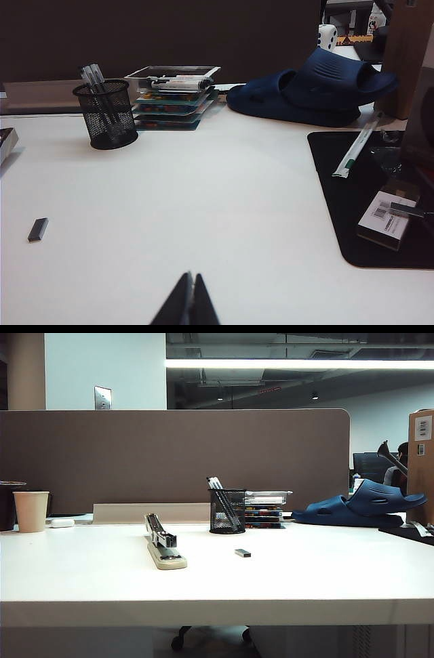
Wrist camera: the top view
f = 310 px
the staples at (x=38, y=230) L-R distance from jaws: 20.3 centimeters left
